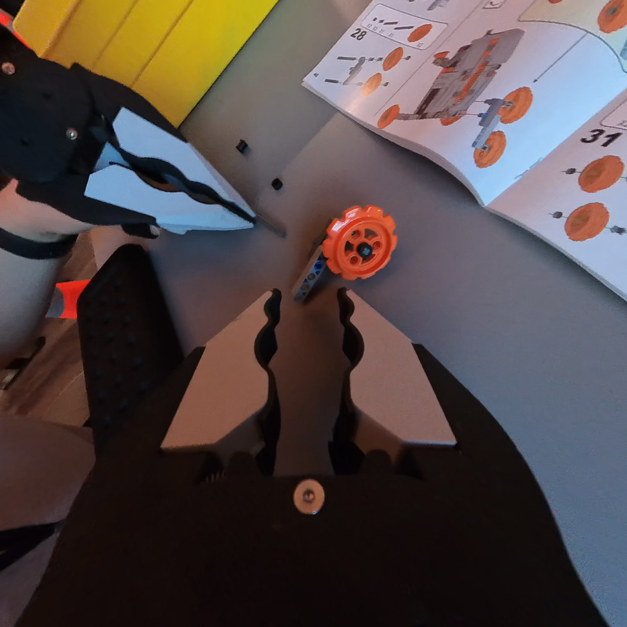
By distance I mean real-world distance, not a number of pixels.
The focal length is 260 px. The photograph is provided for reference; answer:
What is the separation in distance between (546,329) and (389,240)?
7.8cm

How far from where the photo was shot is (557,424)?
104 millimetres

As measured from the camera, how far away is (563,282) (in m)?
0.113

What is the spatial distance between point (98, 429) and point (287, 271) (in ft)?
0.626

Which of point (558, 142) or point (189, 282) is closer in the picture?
point (558, 142)

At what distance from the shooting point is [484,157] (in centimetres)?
12.5

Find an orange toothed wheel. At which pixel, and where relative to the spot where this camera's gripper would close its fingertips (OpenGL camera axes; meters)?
(359, 242), offset (0.025, 0.023, 0.017)

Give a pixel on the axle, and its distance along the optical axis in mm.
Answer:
(273,228), 194 mm

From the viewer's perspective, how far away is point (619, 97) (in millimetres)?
116

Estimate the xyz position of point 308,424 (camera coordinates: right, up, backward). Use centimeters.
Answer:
(-0.3, -6.4, -15.1)

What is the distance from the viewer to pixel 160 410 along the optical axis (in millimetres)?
71

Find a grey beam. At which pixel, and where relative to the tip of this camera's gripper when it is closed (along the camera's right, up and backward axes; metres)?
(310,278), offset (0.000, 0.008, -0.007)

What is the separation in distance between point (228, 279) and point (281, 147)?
11.3 cm

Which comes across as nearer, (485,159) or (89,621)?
(89,621)

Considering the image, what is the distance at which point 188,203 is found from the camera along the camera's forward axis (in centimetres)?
17.7

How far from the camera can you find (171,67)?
9.65 inches

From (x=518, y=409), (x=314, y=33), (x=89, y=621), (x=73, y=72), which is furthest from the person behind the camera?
(x=314, y=33)

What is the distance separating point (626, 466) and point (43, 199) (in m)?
0.304

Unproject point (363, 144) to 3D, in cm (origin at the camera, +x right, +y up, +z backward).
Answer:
(3.3, 11.2, -17.5)

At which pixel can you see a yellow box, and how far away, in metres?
(146,44), 0.225 metres

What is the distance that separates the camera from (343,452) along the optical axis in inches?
5.46
